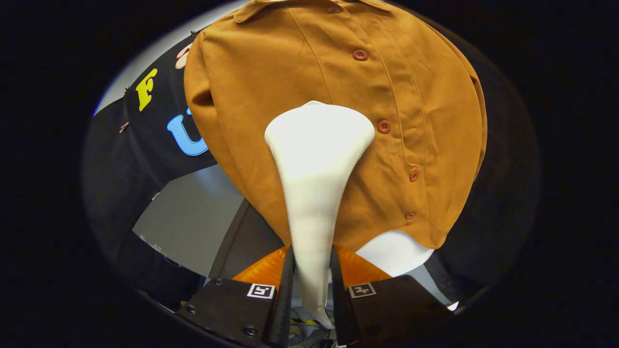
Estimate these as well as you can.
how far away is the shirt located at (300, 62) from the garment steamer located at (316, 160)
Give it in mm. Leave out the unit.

127

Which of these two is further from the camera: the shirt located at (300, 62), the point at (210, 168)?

point at (210, 168)

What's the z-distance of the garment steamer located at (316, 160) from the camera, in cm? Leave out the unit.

12.8

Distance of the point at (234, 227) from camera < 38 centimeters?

yes

